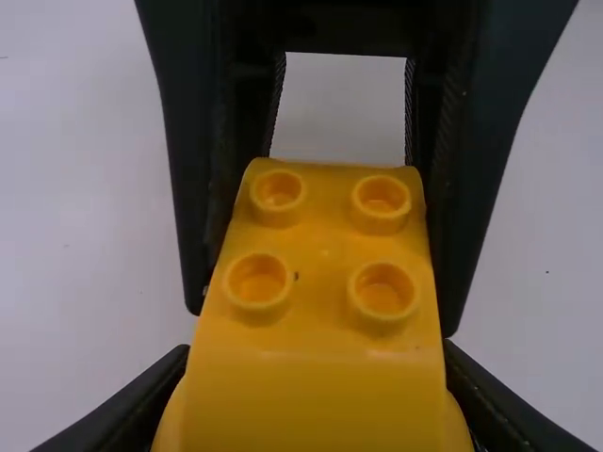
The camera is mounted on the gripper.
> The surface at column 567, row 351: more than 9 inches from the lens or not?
No
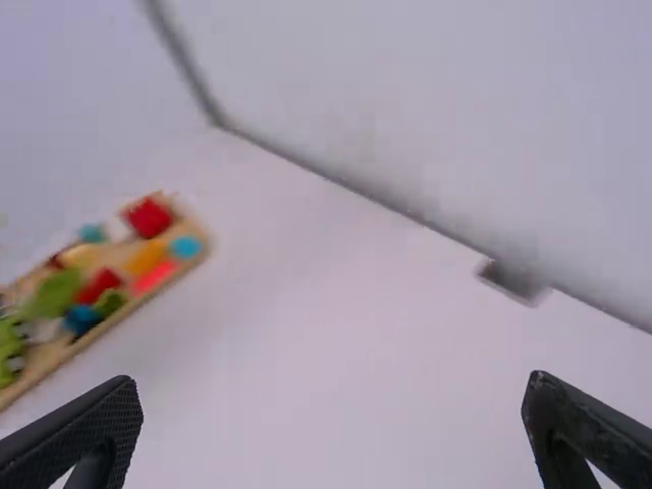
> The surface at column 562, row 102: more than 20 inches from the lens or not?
No
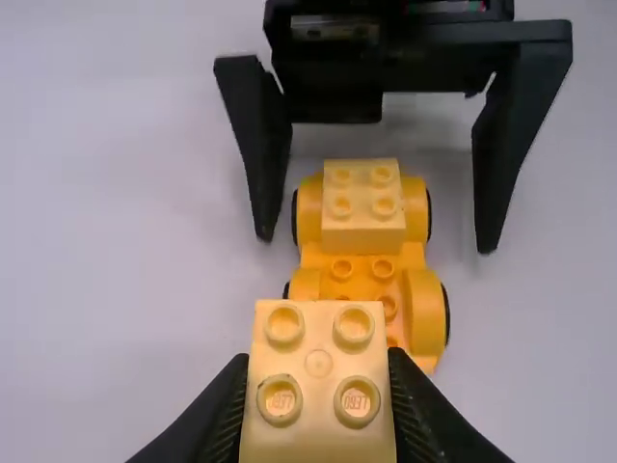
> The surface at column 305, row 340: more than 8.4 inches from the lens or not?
No
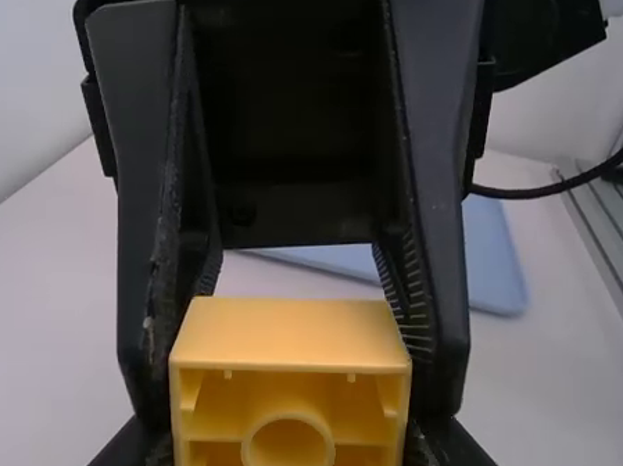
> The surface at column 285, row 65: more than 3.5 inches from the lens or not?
Yes
